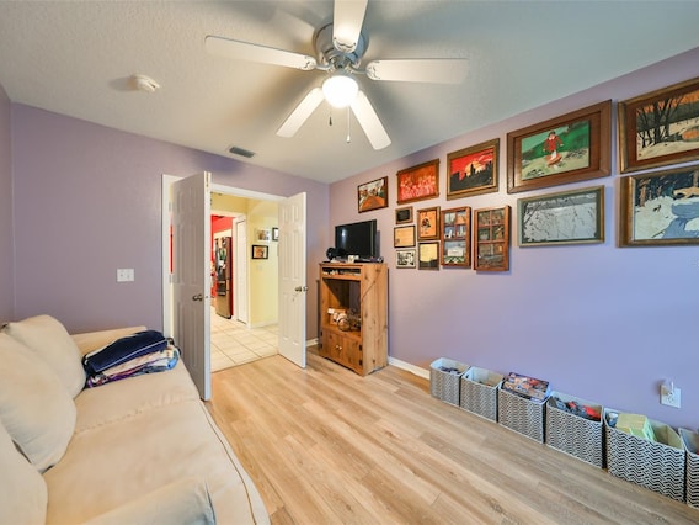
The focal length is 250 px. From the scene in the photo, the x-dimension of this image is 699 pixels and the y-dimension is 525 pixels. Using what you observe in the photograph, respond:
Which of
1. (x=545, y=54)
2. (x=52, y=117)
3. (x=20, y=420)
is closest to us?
(x=20, y=420)

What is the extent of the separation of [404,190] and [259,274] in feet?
10.1

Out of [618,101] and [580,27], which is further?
[618,101]

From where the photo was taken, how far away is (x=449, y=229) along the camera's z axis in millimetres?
2512

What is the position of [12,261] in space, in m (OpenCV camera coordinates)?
(-2.49, 0.00, 1.80)

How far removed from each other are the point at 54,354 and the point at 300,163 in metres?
2.59

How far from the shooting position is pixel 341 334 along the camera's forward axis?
2941 mm

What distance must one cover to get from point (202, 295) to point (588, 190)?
3.03m

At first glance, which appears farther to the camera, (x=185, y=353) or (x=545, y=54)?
(x=185, y=353)

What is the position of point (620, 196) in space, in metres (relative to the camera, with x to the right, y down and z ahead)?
(1.74, -0.42, 1.70)

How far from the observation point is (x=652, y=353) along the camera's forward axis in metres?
1.62

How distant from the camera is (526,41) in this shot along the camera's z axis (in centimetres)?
141

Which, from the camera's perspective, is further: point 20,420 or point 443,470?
point 443,470

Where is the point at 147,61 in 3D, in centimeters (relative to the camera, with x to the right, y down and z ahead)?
(-120, -119, 147)

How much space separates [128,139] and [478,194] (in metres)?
3.21

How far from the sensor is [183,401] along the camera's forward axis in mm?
1315

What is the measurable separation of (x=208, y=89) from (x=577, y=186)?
2.67 m

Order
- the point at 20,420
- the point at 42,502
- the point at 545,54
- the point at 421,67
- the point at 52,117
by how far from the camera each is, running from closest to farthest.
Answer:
1. the point at 42,502
2. the point at 20,420
3. the point at 421,67
4. the point at 545,54
5. the point at 52,117

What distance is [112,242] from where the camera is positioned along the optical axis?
2.18 metres

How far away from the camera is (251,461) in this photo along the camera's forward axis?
155 cm

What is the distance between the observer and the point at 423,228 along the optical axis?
2713 mm

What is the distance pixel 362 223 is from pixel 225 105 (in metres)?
1.76

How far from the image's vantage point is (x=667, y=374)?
158 centimetres
